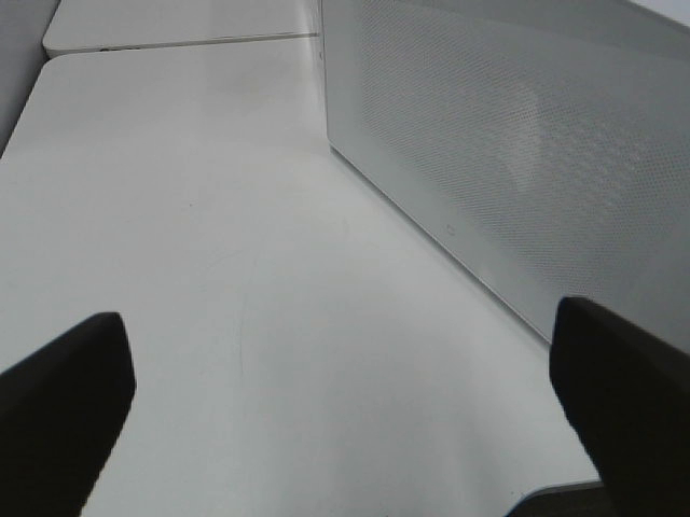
Input: Measure the sideways offset of the white box-shaped microwave oven @ (523, 124) from the jaws. [m]
Output: right by 0.110
Input: How far forward, along the gripper's axis, is the white box-shaped microwave oven @ (523, 124) from the tips of the jaws? [m] Number only.
Output: 0.216
Input: how much up/down does the arm need to go, in the end effector's frame, to face the white box-shaped microwave oven @ (523, 124) straight on
[m]
Output: up by 0.021
